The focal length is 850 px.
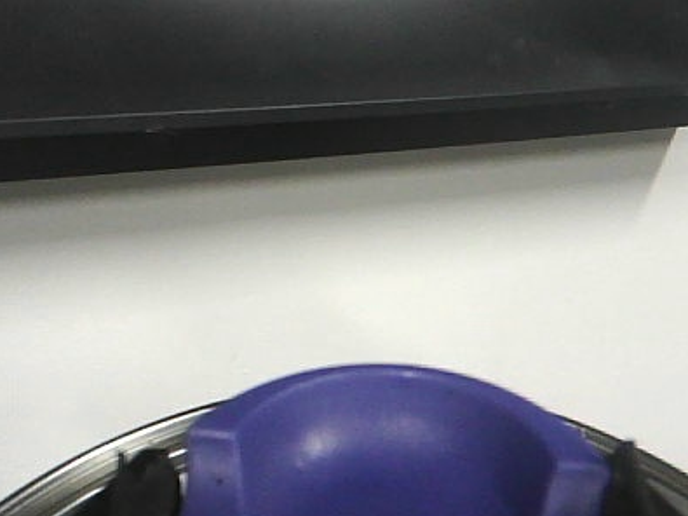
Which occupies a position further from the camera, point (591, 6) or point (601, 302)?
point (601, 302)

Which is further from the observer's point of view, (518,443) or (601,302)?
(601,302)

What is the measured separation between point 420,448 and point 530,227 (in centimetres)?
37.4

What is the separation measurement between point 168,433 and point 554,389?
377 millimetres

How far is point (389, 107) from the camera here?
344 mm

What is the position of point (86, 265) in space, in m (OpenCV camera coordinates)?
(-0.113, 0.004, 0.383)

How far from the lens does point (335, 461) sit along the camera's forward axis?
0.368 ft

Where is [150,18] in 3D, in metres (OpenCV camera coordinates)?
(-0.071, -0.088, 0.322)

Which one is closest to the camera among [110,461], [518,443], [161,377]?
[518,443]

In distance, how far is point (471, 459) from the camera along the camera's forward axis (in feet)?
0.368

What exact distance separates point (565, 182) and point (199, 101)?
23.5cm

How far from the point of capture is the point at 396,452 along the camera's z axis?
0.114m

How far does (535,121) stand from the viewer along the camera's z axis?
0.377 metres

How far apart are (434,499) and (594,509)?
0.81 inches

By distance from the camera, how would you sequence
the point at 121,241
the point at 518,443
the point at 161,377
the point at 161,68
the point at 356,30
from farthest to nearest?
the point at 161,377 → the point at 121,241 → the point at 356,30 → the point at 161,68 → the point at 518,443

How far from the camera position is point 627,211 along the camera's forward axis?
0.497 meters

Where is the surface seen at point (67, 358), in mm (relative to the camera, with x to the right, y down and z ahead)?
(-125, 45, 393)

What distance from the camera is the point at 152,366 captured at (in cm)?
41.1

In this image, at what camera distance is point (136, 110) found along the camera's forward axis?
31.0 centimetres

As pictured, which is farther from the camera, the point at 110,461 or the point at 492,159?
the point at 492,159

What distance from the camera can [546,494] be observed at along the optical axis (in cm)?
10.2

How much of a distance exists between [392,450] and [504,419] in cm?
1.5

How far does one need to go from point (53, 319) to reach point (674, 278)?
1.197 ft
